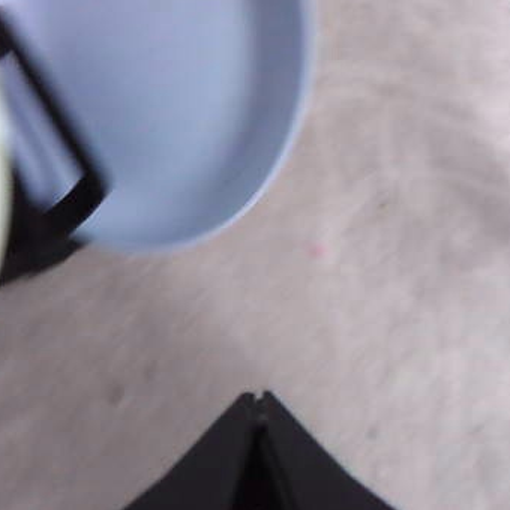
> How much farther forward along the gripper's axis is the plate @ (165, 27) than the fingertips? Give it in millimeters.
270 mm
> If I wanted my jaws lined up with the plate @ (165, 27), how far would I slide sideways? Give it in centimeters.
Left: 4.8 cm
